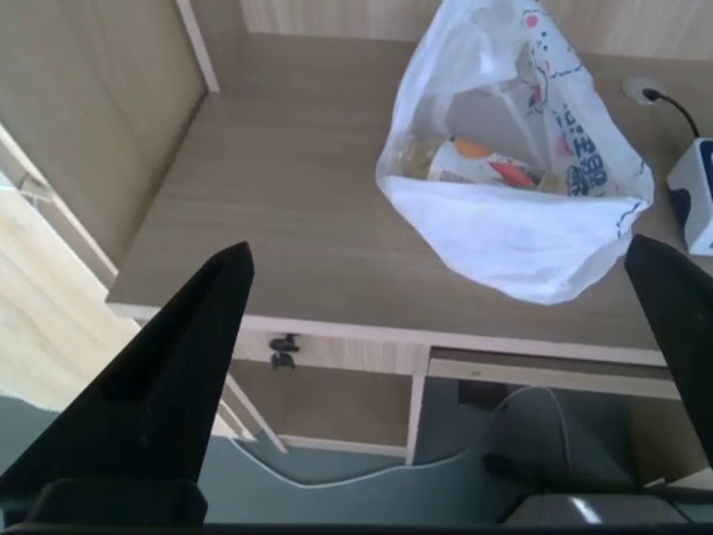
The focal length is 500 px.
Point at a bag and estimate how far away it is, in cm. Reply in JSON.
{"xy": [496, 88], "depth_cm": 57.5}
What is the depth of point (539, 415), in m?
1.092
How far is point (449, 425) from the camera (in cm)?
108.4
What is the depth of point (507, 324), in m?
0.452
